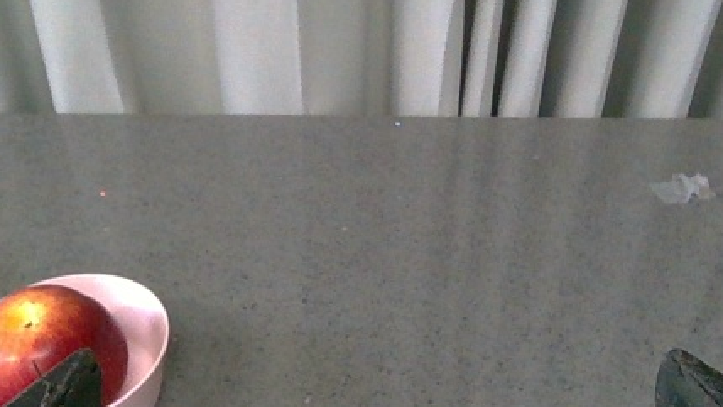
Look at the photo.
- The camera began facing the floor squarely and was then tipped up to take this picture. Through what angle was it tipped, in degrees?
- 58°.
